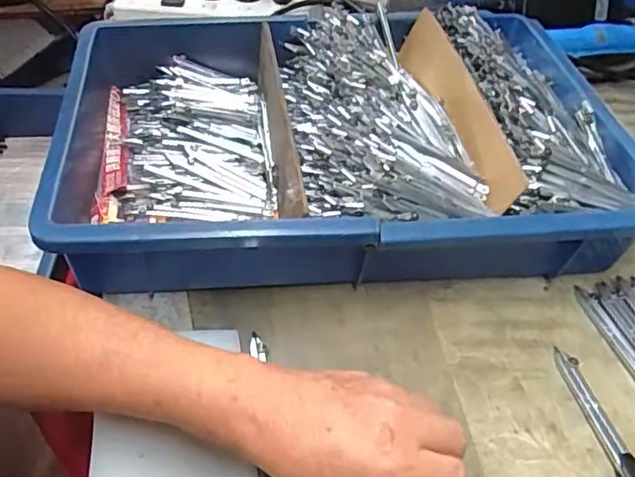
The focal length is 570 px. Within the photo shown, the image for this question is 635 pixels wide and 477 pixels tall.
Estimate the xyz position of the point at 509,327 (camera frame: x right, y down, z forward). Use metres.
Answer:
(0.134, 0.063, 0.419)

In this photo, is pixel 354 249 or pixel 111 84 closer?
pixel 354 249

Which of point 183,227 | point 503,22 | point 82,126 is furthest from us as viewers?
point 503,22

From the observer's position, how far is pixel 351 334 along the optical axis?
1.309 feet

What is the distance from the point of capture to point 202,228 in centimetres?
34.9

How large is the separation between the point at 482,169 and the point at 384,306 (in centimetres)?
12.6

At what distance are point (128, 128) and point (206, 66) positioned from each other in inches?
3.94

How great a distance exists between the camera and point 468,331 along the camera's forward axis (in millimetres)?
412

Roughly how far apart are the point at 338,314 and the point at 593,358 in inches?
6.82

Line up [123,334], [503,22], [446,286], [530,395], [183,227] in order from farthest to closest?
[503,22]
[446,286]
[530,395]
[183,227]
[123,334]

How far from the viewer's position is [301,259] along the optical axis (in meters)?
0.38

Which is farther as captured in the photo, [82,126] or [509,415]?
[82,126]

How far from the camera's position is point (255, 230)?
1.160 ft

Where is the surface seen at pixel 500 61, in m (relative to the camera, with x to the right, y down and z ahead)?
(0.142, -0.139, 0.464)

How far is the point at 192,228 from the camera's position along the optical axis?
0.35m

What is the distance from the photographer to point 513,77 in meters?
0.45

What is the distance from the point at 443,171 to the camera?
0.41 meters

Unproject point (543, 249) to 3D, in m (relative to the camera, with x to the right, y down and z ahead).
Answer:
(0.150, 0.007, 0.401)

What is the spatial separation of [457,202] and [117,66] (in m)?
0.35

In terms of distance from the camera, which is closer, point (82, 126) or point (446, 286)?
point (446, 286)

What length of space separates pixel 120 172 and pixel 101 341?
22.2 centimetres

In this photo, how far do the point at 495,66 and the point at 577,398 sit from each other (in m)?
0.25

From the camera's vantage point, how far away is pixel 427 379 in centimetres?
38.3
